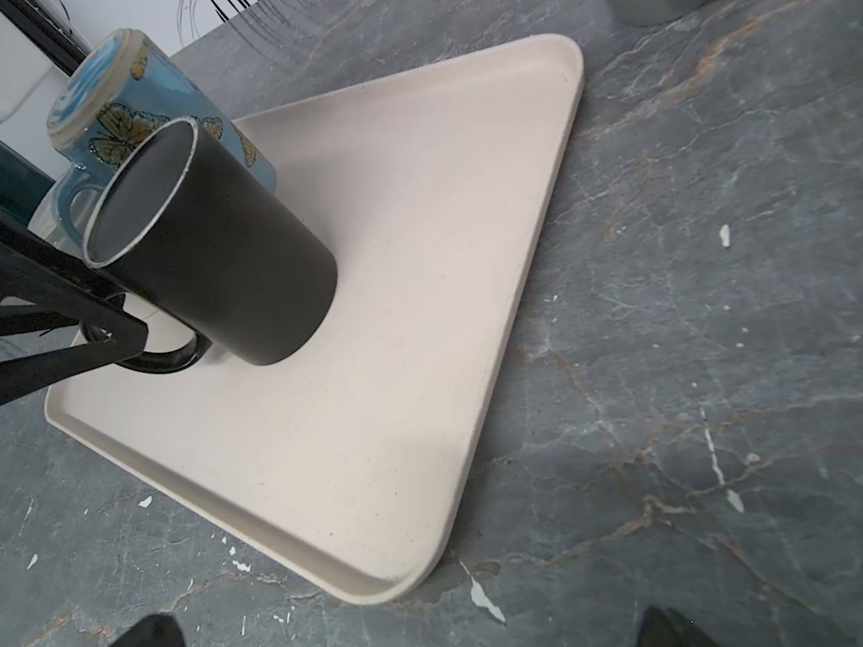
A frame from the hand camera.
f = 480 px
**Would the black mug at (194, 237) have a bigger row number than the blue butterfly mug at (128, 92) in an image array where row 0 is the top? Answer in JSON.**
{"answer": "yes"}

**Does the blue butterfly mug at (128, 92) appear somewhere other than left of the photo's centre? Answer in JSON.**
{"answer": "no"}

